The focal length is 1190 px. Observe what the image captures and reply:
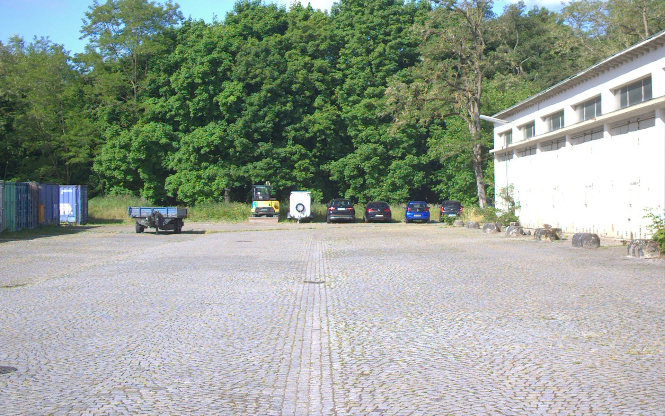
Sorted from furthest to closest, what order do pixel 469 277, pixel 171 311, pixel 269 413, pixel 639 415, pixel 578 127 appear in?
pixel 578 127
pixel 469 277
pixel 171 311
pixel 269 413
pixel 639 415

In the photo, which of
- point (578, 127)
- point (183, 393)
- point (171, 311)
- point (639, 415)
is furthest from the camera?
point (578, 127)

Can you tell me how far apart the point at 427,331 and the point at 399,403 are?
16.3 feet

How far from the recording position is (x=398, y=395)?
31.0 feet

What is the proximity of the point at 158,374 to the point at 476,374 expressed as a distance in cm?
290

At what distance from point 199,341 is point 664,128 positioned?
76.7 feet

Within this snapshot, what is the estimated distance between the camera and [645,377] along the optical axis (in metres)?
9.78

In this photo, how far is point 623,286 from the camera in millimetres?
19404

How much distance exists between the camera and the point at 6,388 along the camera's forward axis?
1006 cm

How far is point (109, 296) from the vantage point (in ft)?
67.8

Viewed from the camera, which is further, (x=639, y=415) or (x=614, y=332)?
(x=614, y=332)

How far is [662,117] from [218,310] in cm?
2013

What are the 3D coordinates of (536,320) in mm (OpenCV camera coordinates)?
(2564, 1439, 14751)

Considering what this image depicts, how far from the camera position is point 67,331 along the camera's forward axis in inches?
584

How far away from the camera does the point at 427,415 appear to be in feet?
28.2

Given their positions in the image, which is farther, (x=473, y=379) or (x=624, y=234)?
(x=624, y=234)

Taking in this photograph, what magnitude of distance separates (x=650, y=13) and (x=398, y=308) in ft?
179

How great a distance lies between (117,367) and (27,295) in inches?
433

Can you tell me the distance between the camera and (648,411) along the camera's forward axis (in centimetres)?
830

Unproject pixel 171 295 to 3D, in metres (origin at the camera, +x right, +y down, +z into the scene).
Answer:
(-2.74, 1.58, 20.54)

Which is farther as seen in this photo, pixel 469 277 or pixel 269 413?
pixel 469 277

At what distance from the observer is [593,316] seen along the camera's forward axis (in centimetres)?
1477

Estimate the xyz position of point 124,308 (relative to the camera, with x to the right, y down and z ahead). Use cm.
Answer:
(-312, 158, 1797)
